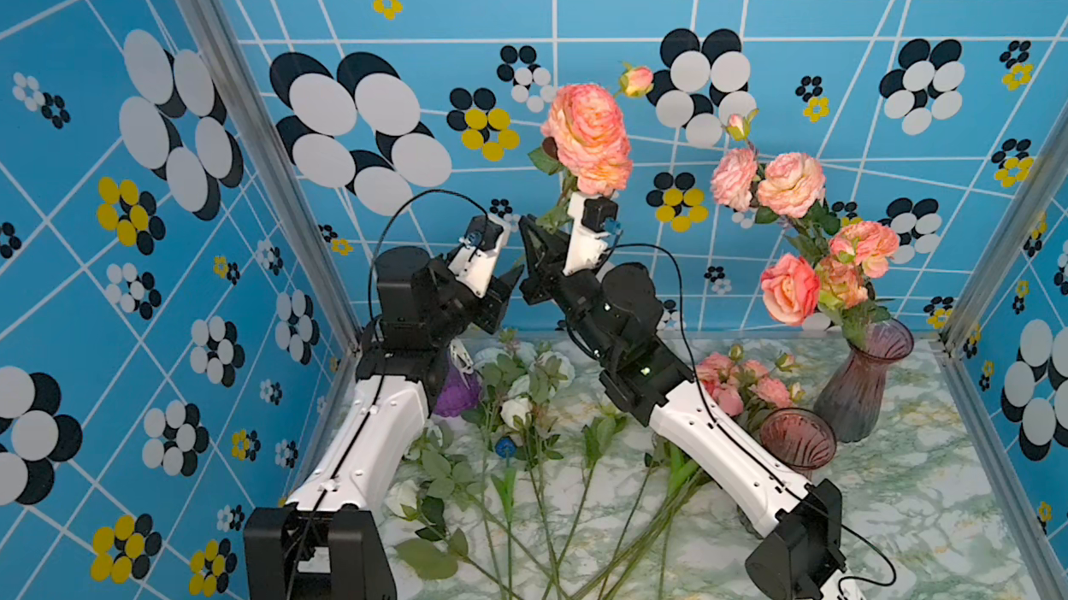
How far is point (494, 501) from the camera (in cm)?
100.0
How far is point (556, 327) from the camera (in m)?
1.257
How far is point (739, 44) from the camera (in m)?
0.863
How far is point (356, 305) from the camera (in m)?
1.223
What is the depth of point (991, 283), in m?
1.133
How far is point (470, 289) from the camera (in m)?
0.750
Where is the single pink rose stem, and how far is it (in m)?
(791, 288), 0.683 m
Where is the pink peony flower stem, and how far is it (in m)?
(783, 187), 0.749 m
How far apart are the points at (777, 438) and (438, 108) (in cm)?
68.3
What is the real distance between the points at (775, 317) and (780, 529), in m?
0.236
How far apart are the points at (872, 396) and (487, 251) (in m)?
0.642
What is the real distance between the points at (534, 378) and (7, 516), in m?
0.674
